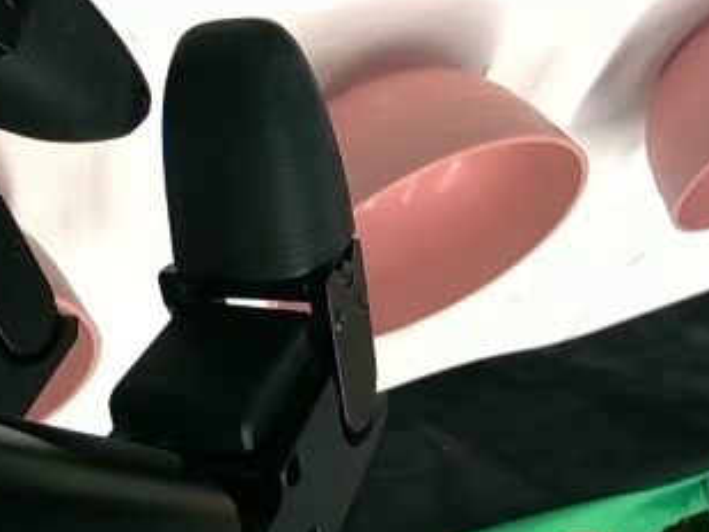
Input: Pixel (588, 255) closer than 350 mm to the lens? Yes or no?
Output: No.
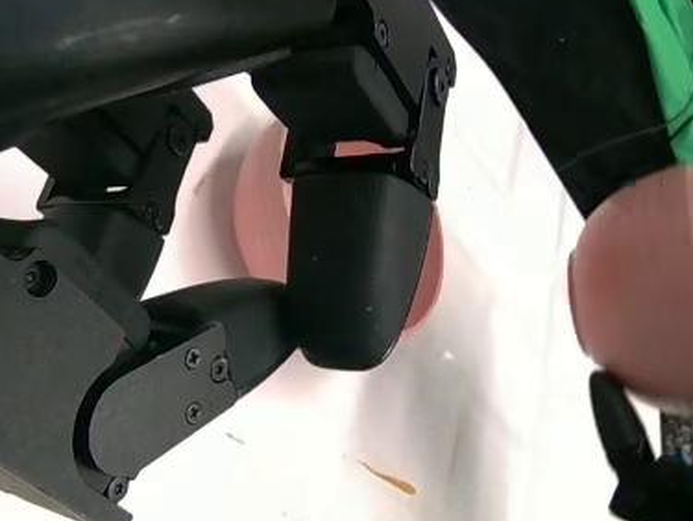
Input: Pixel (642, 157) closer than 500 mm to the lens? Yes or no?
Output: No.
